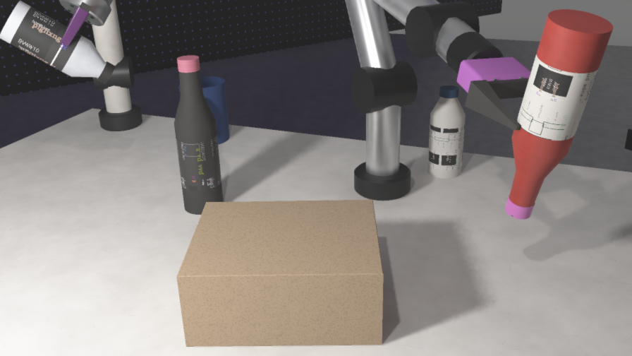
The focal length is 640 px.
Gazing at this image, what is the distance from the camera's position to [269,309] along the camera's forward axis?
65.5cm

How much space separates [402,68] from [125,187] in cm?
49.2

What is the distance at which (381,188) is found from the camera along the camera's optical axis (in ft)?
3.190

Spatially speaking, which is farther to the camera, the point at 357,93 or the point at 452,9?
the point at 357,93

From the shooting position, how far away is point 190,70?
2.900 ft

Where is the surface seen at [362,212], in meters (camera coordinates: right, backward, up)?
(0.056, -0.756, -0.041)

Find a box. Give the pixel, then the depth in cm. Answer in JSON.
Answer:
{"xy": [283, 275], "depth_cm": 63.8}

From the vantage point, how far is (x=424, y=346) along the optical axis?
0.668 meters

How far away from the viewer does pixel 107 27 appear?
123.6 centimetres

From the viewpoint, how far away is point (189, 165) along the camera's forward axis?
0.926 metres

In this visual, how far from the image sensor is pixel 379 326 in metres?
0.661

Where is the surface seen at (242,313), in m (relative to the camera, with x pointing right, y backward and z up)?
(-0.076, -0.658, -0.140)

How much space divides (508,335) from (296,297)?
23.2 cm

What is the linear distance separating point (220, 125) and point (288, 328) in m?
0.628

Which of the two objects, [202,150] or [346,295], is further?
[202,150]

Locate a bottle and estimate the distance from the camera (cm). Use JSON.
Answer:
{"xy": [49, 46], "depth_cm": 86.3}

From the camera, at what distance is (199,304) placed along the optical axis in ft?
2.146

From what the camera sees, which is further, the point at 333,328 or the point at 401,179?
the point at 401,179

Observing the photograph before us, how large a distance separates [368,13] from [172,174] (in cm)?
43.4
